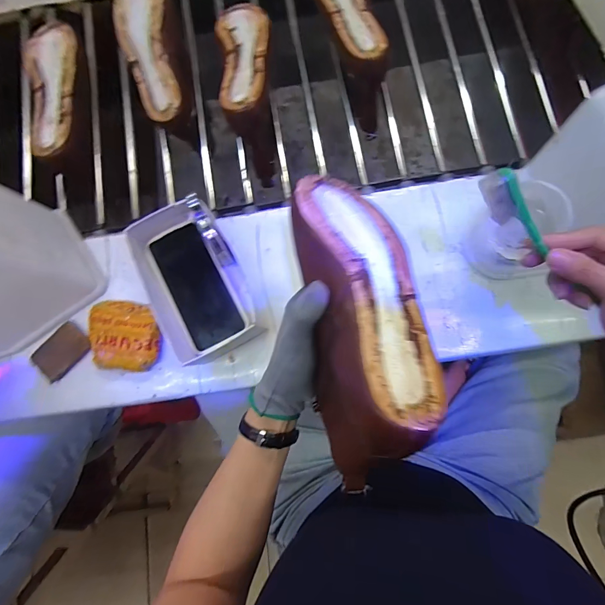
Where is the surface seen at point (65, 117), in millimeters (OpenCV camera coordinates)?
(-338, -268, 539)

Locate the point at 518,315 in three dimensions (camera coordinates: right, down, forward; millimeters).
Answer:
(264, 16, 389)

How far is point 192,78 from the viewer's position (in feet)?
1.876

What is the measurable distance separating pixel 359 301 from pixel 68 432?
0.617 meters

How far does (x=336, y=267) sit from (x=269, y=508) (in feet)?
0.782

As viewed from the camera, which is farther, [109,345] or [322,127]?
[322,127]

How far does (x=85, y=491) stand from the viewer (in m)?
0.919

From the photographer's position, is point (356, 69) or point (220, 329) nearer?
point (220, 329)

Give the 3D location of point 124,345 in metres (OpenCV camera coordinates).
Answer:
(-0.219, 0.054, 0.456)

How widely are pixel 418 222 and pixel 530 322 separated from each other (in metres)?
0.185

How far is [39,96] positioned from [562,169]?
701 mm

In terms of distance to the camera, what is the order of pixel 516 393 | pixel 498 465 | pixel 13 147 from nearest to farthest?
pixel 498 465
pixel 516 393
pixel 13 147

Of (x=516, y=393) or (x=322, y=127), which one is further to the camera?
(x=322, y=127)

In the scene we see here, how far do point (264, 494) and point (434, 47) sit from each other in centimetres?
74.9

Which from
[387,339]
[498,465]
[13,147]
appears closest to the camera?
[387,339]

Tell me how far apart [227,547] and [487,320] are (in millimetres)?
360

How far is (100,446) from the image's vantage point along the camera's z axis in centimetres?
90.4

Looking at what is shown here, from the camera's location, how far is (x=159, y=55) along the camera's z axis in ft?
1.724

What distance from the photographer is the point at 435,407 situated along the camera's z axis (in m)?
0.203

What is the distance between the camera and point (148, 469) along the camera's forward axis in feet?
3.976

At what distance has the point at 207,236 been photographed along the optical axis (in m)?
0.409

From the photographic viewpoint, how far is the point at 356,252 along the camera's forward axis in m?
0.256

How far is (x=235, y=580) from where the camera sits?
0.292m
